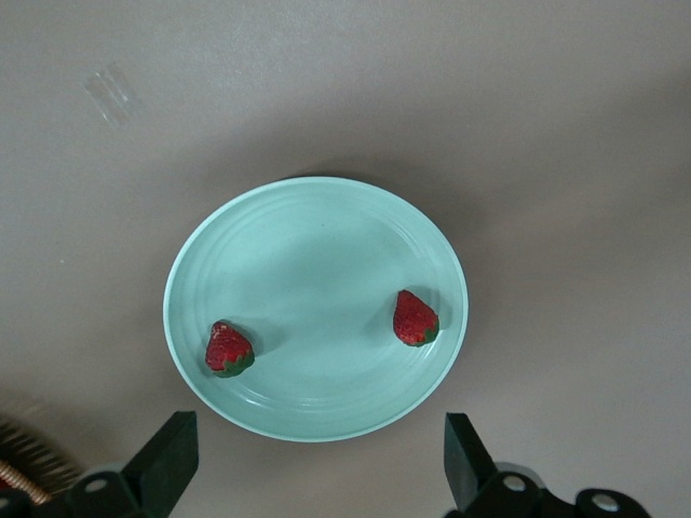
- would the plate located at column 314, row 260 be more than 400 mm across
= no
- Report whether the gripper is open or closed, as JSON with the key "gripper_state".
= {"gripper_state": "open"}
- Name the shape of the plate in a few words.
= Round, with a raised rim
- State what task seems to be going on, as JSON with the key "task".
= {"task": "moving strawberries to or from a plate"}
